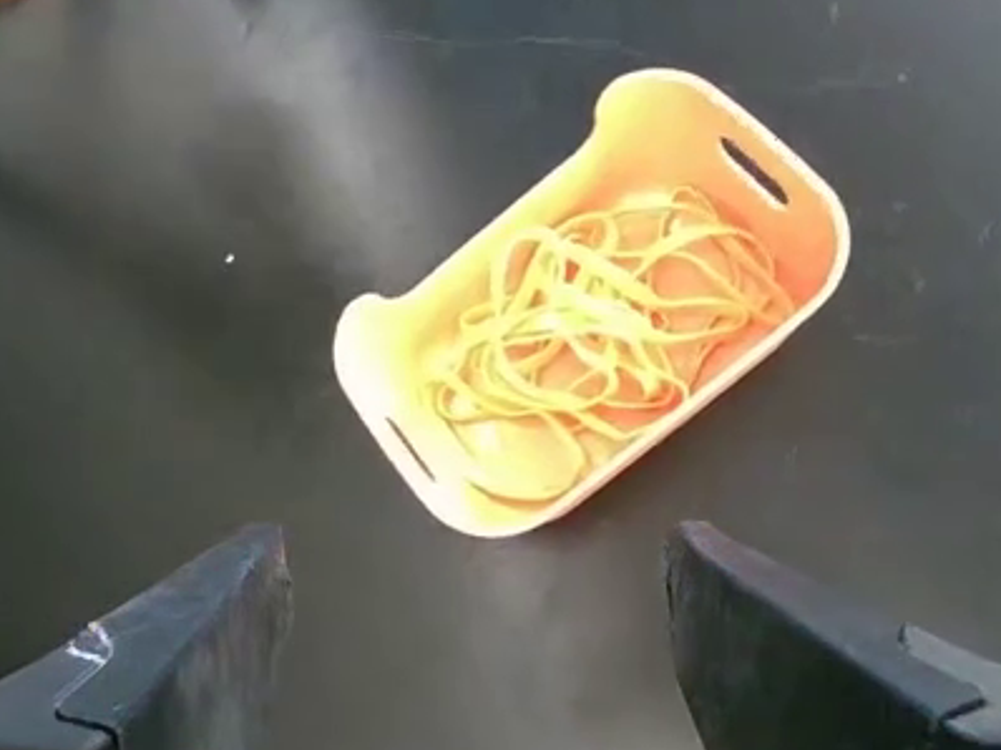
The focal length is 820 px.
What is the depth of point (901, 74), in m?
0.30
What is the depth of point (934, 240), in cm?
28.7
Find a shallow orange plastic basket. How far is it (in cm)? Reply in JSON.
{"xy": [675, 139], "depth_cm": 29.4}
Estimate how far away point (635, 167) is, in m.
0.30
